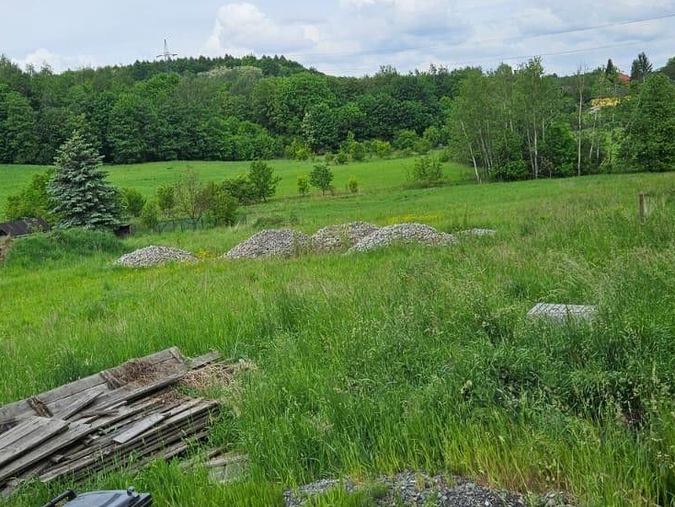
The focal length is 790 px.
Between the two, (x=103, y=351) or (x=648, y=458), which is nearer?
(x=648, y=458)

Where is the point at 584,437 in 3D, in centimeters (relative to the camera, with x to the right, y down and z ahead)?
(187, 138, 631)

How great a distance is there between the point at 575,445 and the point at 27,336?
1042 centimetres

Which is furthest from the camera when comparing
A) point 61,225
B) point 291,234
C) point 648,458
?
point 61,225

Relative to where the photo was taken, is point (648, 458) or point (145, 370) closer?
point (648, 458)

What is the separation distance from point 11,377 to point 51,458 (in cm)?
384

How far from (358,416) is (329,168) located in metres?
72.1

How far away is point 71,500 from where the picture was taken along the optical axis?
478 cm

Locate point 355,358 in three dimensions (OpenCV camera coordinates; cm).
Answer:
(18, 116, 907)

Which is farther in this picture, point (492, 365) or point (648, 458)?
point (492, 365)

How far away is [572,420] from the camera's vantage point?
645 centimetres

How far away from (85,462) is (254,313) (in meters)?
5.90

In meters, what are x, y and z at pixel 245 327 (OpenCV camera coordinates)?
(-1.42, 1.09, 12.03)

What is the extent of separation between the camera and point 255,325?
476 inches

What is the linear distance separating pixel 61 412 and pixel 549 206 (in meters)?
31.0

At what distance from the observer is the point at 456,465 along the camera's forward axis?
6266 millimetres

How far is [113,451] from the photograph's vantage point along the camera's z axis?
726 centimetres

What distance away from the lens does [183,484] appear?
20.9 ft

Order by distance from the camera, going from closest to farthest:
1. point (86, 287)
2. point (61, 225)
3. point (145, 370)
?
point (145, 370) < point (86, 287) < point (61, 225)

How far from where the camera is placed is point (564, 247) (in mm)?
17731

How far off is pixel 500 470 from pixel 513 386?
1.53 m

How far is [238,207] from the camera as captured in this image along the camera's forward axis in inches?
2075

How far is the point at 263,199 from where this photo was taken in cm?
6366
